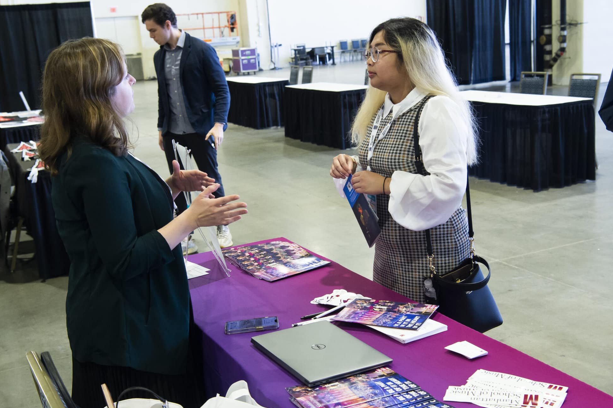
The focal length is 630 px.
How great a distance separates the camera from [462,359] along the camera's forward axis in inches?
56.5

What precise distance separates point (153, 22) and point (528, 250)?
2.86 m

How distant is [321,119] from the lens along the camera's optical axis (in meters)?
8.50

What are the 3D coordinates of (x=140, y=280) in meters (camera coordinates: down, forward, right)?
(0.19, 1.54, -0.41)

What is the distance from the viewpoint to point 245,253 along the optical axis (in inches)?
92.8

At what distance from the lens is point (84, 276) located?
1.52 m

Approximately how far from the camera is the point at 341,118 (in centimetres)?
812

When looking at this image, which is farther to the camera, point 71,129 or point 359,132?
point 359,132

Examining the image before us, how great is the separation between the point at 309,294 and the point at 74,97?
881mm

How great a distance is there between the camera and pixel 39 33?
1166cm

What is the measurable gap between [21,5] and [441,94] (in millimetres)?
11428

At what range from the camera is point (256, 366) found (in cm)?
147

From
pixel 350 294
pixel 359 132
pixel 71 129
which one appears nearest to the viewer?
pixel 71 129

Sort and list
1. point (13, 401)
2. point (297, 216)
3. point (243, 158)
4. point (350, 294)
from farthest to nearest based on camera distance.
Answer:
point (243, 158) > point (297, 216) > point (13, 401) > point (350, 294)

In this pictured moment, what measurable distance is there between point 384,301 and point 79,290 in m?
0.81

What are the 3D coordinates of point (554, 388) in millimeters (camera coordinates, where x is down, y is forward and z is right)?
(376, 1277, 506)

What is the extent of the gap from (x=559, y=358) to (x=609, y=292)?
871mm

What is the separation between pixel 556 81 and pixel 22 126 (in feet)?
34.4

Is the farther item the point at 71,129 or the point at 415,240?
the point at 415,240

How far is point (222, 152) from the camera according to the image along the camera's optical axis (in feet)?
28.0

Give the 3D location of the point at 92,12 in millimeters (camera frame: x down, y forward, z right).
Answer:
(-3366, 11051, -3758)

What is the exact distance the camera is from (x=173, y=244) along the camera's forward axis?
151 centimetres

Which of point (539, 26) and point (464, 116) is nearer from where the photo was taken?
point (464, 116)
